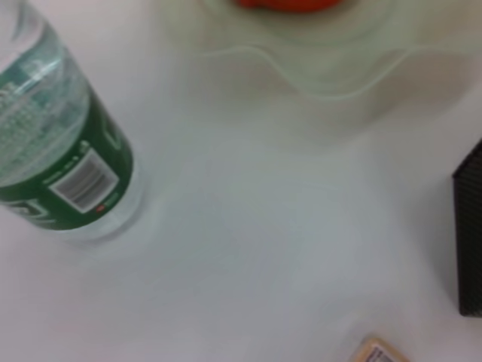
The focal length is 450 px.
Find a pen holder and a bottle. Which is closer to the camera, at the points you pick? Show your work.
Pen holder: pixel (471, 227), depth ≈ 20.1 cm
Bottle: pixel (53, 151), depth ≈ 15.7 cm
Depths: 15.7 < 20.1
Answer: bottle
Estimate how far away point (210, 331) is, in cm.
21.0
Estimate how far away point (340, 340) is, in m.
0.204
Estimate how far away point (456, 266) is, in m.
0.213
